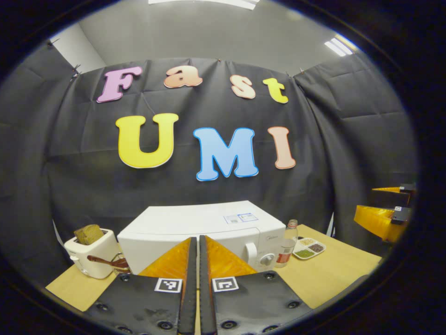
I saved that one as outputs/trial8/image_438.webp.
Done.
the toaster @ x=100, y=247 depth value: 308 millimetres.
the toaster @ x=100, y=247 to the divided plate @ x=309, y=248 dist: 862 millimetres.
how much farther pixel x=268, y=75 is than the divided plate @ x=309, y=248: 569 millimetres.
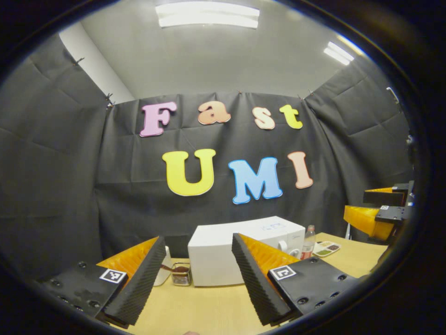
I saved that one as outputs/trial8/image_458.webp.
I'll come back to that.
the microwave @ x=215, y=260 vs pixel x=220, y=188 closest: The microwave @ x=215, y=260.
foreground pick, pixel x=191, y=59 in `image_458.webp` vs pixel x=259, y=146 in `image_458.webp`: Pixel x=259, y=146 in `image_458.webp`.
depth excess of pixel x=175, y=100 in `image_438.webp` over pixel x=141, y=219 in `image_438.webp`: 401 millimetres.
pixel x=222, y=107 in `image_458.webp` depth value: 1170 millimetres.
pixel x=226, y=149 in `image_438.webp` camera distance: 836 millimetres.
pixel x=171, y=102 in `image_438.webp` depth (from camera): 776 millimetres.
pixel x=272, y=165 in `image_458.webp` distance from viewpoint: 1048 millimetres.
